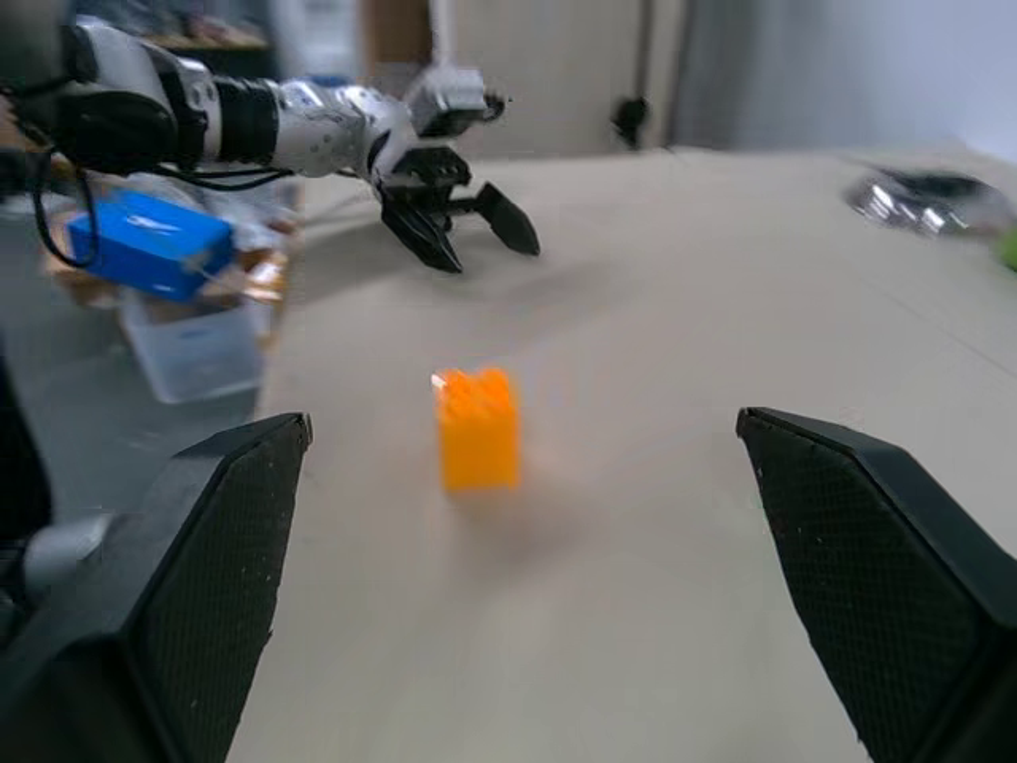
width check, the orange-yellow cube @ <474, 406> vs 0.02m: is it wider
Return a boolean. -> true
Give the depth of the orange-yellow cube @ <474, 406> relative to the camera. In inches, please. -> The camera is 9.7in from the orange-yellow cube @ <474, 406>.
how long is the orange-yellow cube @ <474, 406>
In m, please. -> It comes to about 0.047m.
